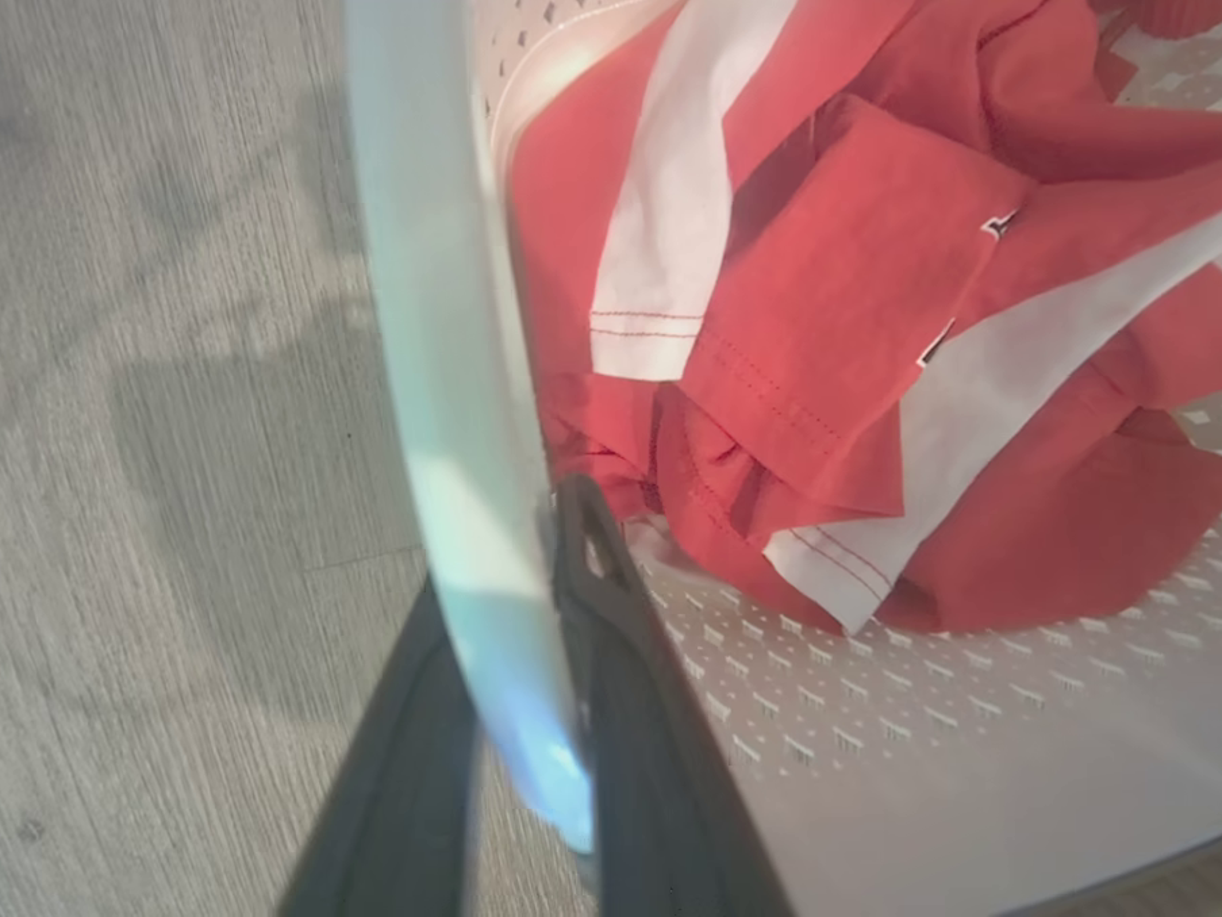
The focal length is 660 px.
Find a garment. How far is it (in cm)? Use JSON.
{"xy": [895, 265], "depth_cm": 16.5}
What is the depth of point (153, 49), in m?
0.204
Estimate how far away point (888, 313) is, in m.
0.166
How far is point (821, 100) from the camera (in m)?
0.173
